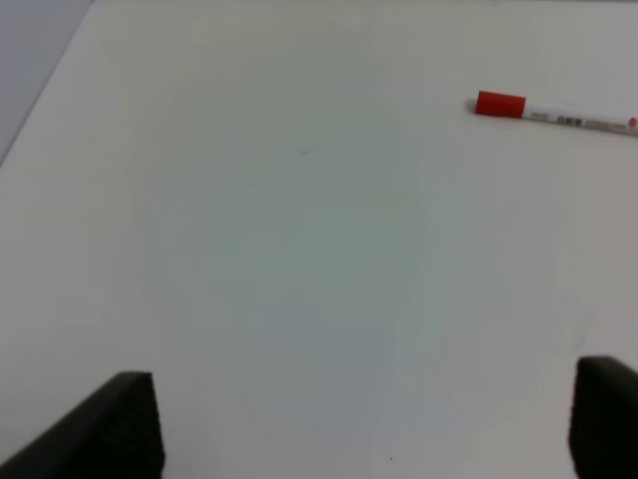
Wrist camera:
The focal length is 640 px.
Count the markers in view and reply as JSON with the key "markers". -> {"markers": 1}
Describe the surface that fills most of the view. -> A plain, smooth, whitish surface
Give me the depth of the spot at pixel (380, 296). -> 42.0 centimetres
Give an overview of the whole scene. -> A mostly empty, pale surface fills the view, with a white marker with a red cap lying near the upper right edge. Dark, blurry shapes, likely the gripper's fingers, show at the lower left and lower right corners.
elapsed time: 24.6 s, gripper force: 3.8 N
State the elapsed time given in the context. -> 24.6 s
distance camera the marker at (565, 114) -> 49.5 centimetres
